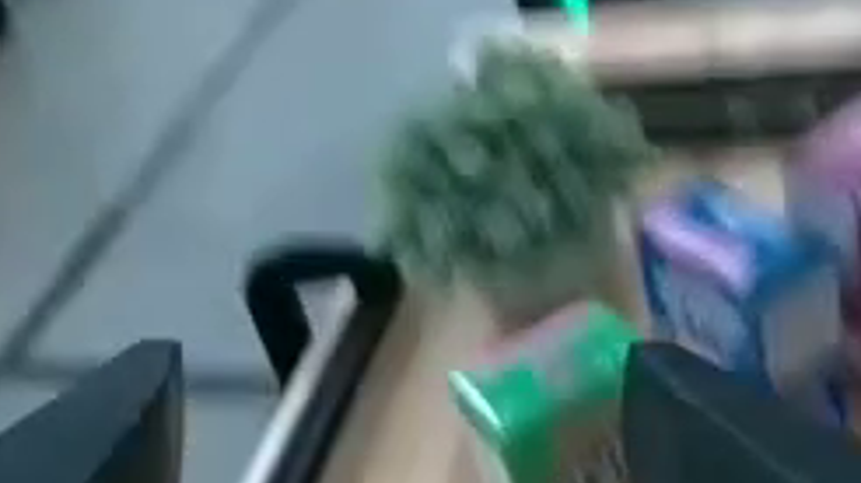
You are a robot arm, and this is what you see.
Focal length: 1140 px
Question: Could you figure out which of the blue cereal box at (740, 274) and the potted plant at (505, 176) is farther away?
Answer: the potted plant

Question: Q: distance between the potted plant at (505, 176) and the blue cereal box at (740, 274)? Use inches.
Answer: 6.0 inches

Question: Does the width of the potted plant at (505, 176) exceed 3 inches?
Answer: yes

